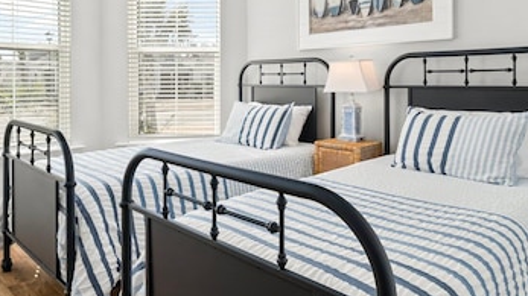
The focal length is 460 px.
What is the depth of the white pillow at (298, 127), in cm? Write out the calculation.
Edge pixels: (303, 105), (287, 145)
Real size ≈ 34.6 cm
Size in the image = sqrt((303 - 287)^2 + (145 - 105)^2) = 43 px
Distance from the camera = focal length * real size / size in the image = 460 * 34.6 / 43 = 370.1 cm
